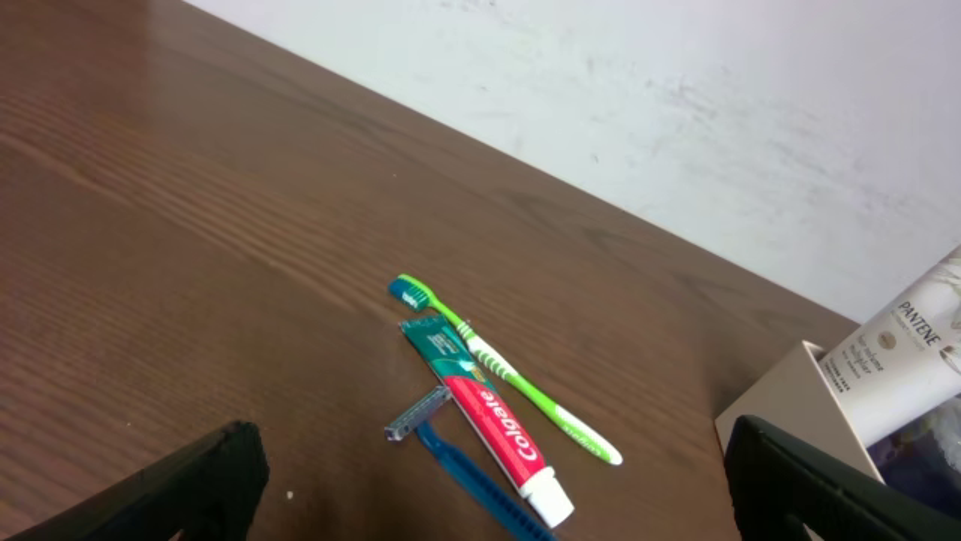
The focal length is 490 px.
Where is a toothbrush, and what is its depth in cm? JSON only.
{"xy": [409, 287], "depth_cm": 33.3}
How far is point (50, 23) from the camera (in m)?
0.440
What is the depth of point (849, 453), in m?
0.242
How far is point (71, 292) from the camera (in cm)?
25.0
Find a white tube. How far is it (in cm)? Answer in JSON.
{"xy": [892, 367], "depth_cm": 25.5}
